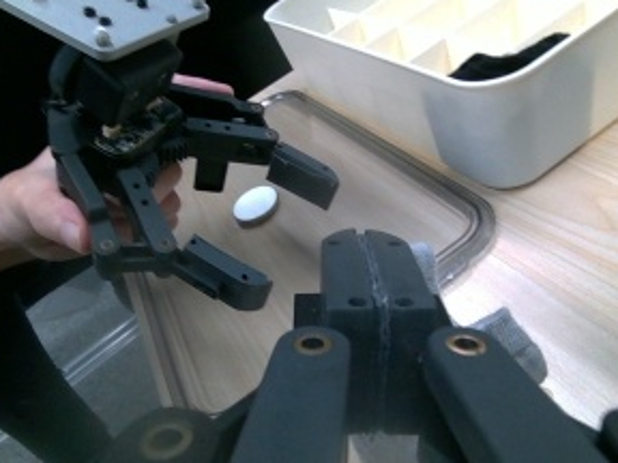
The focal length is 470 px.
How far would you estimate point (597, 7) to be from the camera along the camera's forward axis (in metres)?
0.279

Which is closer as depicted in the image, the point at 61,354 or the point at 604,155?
the point at 604,155

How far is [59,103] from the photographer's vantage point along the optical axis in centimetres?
21.8

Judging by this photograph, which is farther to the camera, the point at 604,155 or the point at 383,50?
the point at 383,50

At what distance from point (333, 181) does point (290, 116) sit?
0.659 feet

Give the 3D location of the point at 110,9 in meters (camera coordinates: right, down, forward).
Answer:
(-0.084, -0.094, 0.200)

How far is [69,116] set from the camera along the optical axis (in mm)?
217

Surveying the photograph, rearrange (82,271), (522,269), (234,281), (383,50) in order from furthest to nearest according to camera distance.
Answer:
(82,271) → (383,50) → (522,269) → (234,281)

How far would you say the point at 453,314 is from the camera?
0.224 m

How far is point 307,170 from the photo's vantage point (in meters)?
0.248

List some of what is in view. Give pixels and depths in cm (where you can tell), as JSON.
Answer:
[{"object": "sock", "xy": [509, 341]}, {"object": "small round grey disc", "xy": [256, 204], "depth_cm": 34.3}]

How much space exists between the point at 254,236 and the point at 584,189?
0.667 ft

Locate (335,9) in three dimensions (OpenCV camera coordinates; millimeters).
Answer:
(26, -211, 445)

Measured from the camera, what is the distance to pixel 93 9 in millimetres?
197

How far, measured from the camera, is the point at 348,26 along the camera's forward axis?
0.405 meters

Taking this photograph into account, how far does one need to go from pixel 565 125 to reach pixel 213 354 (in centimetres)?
22.9

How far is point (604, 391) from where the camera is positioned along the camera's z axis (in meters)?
0.175
